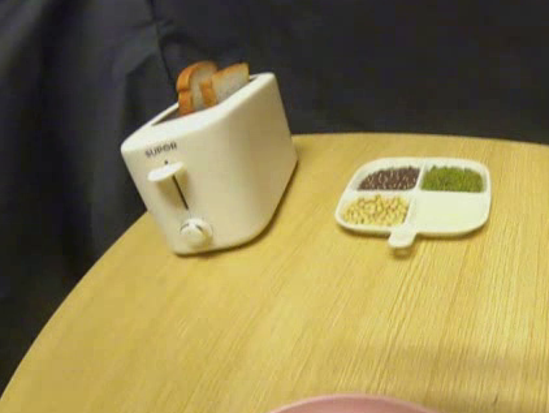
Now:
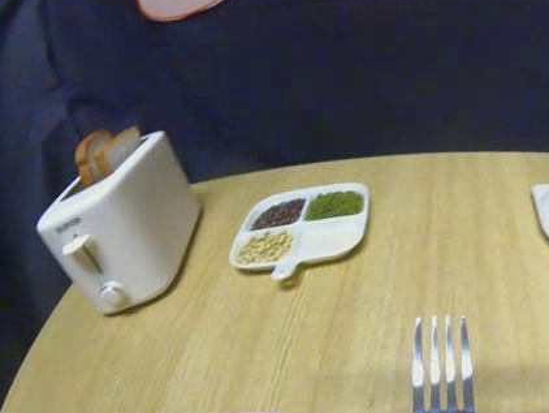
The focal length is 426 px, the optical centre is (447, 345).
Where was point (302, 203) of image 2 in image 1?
[416, 172]
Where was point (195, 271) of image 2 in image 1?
[290, 224]
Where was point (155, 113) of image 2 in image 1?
[257, 60]
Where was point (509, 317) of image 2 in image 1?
out of view
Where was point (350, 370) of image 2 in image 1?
[473, 359]
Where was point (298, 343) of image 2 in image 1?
[413, 320]
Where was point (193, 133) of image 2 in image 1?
[294, 86]
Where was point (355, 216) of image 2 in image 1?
[477, 196]
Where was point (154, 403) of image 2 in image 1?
[229, 363]
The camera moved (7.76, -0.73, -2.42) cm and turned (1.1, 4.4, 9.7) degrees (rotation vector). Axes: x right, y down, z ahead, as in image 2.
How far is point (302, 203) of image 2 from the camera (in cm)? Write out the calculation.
Same point in image 1: (416, 172)
Lens distortion: too large to triangulate
Depth ≈ 50.1 cm
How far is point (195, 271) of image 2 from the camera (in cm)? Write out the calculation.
Same point in image 1: (290, 224)
Lens distortion: too large to triangulate
Depth ≈ 44.8 cm
